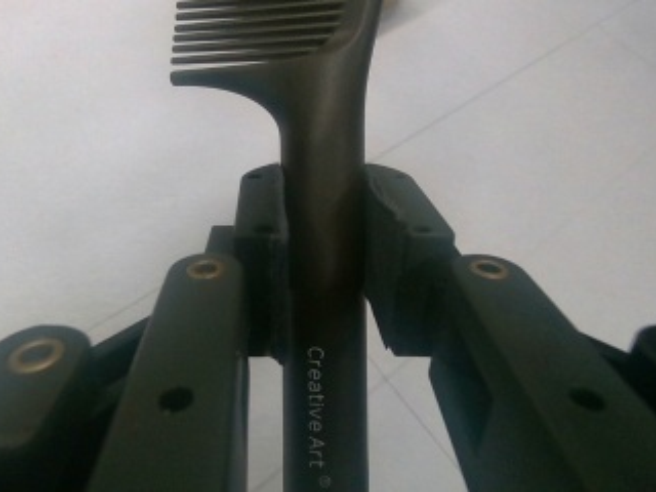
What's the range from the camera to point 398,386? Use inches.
7.8
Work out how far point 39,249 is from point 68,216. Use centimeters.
2.0
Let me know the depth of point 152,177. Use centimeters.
22.4
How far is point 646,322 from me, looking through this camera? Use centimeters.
23.4
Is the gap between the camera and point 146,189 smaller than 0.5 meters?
yep
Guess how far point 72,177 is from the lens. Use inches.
8.5
